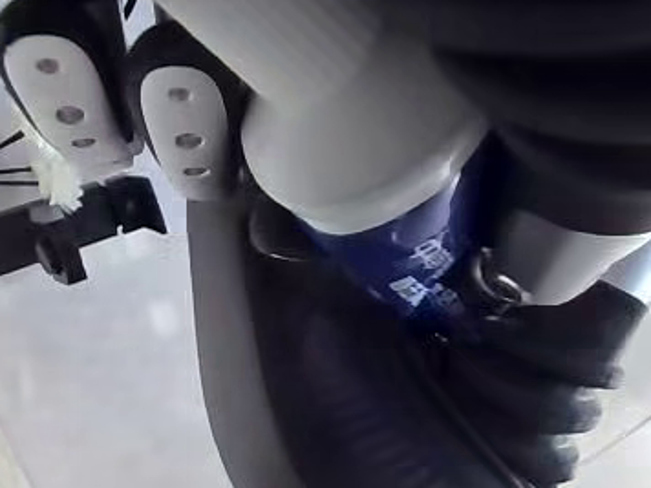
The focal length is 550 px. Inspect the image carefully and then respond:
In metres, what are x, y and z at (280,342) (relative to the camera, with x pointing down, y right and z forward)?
(0.021, -0.010, 0.121)

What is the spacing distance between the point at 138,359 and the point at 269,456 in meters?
0.373

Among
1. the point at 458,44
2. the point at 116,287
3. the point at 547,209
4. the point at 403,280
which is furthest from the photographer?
the point at 116,287

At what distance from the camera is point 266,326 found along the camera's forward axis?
122 mm

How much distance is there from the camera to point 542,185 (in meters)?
0.081

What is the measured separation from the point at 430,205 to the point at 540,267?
2.4cm

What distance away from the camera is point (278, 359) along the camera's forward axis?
12.0 centimetres

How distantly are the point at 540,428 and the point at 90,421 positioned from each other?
0.420 meters

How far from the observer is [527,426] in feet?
0.390

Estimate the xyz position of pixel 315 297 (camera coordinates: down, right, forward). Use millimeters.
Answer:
(12, -2, 123)

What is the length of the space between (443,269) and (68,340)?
1.291 ft

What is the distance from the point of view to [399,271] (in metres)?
0.109

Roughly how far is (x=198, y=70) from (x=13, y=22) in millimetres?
30

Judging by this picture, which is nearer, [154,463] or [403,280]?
[403,280]

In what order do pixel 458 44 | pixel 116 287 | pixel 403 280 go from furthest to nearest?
pixel 116 287 → pixel 403 280 → pixel 458 44

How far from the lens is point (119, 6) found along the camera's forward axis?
0.092 metres

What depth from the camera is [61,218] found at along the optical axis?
12.53 inches

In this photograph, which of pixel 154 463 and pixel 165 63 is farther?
pixel 154 463

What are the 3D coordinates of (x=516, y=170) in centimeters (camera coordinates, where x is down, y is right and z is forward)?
(-1.1, 2.9, 8.3)

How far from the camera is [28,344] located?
416 millimetres

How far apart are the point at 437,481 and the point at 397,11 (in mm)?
92

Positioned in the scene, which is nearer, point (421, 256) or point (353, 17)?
point (353, 17)

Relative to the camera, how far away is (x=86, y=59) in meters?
0.088
